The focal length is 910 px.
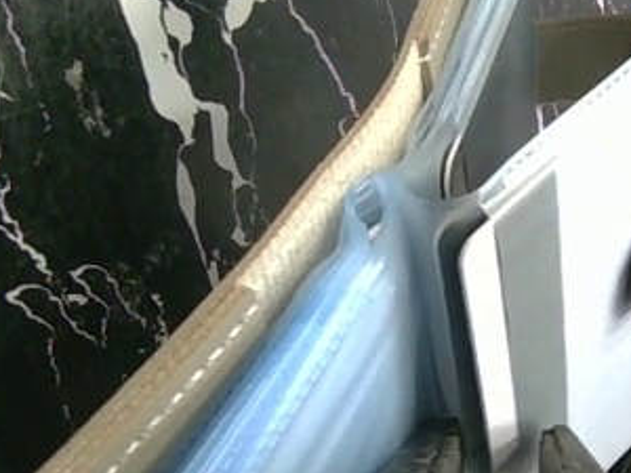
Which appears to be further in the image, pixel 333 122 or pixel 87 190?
pixel 333 122

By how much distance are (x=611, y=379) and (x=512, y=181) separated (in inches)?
2.20

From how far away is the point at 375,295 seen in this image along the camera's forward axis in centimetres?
11.3

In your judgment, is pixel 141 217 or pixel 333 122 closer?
pixel 141 217

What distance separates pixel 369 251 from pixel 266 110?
10.5 centimetres

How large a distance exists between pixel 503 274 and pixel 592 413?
4.6cm

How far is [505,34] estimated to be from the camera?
14.4cm

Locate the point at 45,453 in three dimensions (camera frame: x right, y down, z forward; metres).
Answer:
(-0.044, 0.036, 0.161)

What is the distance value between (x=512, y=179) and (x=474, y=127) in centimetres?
2.1

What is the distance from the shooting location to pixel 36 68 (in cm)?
16.5

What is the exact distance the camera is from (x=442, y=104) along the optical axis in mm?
130

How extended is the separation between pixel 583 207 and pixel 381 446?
4.4 cm

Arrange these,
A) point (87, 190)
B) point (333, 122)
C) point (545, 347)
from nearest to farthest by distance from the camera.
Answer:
1. point (545, 347)
2. point (87, 190)
3. point (333, 122)

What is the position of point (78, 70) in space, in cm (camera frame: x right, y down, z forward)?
(-3.9, -2.8, 17.2)

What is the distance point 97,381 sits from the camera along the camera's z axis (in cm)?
17.1

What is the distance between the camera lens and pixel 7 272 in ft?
0.518

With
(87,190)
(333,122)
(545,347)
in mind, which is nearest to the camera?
(545,347)

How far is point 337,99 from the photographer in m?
0.237

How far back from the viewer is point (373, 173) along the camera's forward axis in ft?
0.391

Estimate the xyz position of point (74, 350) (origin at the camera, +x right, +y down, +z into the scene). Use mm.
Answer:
(-40, 20, 168)

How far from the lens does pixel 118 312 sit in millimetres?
176

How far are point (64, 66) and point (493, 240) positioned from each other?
0.292 ft
